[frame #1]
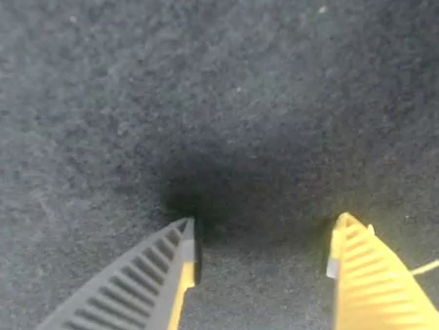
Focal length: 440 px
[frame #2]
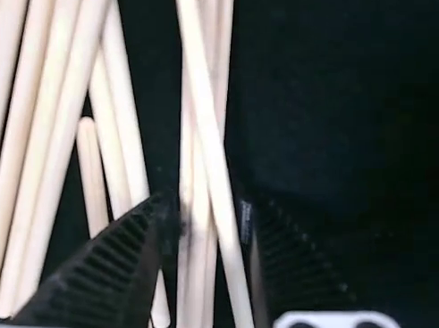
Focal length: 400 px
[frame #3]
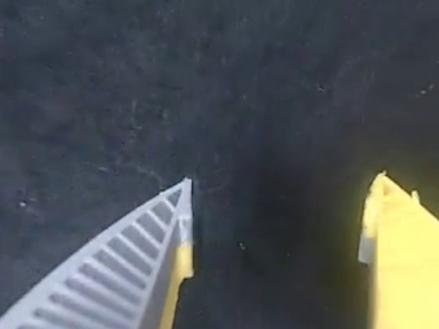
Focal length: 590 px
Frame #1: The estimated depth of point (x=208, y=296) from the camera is 160 mm.
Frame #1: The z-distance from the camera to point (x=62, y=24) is 99 mm.
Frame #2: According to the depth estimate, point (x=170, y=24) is 109 mm from the camera.
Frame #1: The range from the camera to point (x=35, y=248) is 143 mm.
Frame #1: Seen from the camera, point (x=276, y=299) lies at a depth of 162 mm.
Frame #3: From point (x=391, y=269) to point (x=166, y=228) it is 43 mm.
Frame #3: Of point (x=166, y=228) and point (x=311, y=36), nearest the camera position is point (x=166, y=228).
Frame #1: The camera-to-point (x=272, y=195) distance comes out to 130 mm.
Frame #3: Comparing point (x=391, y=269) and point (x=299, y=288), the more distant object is point (x=299, y=288).
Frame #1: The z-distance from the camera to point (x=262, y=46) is 101 mm.
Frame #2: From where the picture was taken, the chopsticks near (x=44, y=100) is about 117 mm away.
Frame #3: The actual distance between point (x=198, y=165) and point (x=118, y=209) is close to 23 mm.
